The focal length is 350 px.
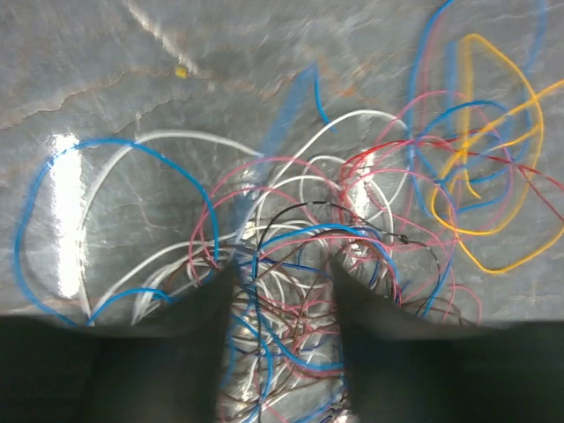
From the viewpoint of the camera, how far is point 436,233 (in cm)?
25.1

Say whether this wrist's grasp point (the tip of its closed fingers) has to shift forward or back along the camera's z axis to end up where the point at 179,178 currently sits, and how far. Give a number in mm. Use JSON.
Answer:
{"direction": "forward", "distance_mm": 28}

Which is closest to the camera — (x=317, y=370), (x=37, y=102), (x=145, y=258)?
(x=37, y=102)

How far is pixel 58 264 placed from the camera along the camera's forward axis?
0.165 metres

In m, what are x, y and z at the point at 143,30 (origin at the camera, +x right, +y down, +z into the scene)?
(-0.066, -0.084, 0.158)

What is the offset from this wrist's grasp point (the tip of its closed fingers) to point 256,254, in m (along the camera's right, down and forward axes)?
(-0.016, 0.005, 0.046)

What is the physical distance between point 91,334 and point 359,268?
0.198 metres

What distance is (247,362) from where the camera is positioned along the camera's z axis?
0.692 ft

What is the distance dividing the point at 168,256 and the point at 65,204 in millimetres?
54

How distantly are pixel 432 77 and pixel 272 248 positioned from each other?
0.495 ft

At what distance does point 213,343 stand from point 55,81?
0.438 feet

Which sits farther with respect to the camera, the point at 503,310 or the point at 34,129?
the point at 503,310

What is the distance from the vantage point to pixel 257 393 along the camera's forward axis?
0.720 feet

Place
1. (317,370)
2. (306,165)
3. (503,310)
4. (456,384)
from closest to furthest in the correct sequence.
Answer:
(456,384) → (306,165) → (317,370) → (503,310)

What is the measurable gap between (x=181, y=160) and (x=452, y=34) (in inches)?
7.47

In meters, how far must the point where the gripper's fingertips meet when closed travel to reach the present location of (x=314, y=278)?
0.071

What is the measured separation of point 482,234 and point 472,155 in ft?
0.215

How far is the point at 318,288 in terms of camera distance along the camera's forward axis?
0.216 meters

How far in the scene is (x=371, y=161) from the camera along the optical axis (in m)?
0.217

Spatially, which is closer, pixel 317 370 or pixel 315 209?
pixel 315 209

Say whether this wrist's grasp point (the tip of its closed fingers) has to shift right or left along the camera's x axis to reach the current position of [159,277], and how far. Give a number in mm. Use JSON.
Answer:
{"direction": "left", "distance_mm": 65}

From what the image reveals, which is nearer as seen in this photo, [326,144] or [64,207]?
[64,207]

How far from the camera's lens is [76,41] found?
15.0cm

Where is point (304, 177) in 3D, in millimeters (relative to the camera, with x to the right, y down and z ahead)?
(10, -20, 199)

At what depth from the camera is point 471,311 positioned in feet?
0.933

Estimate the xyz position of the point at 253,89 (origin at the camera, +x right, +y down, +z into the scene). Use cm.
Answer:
(-1.8, -6.5, 18.2)

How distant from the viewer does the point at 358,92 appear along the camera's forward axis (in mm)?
205
